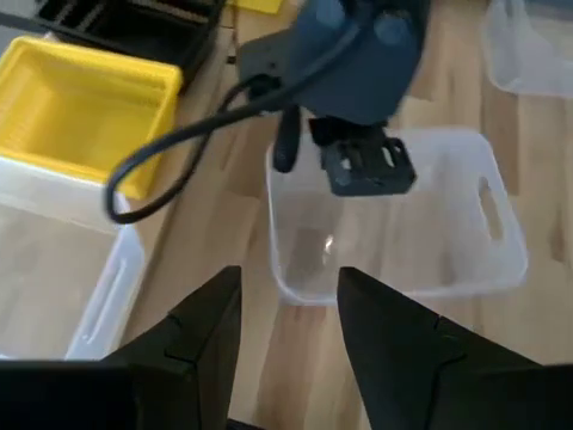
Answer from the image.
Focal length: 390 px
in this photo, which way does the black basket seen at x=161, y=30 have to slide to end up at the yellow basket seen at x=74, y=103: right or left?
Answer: Left
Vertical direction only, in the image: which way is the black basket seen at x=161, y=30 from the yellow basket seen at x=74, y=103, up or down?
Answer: Up
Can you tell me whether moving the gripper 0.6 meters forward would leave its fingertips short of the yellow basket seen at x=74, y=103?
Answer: No
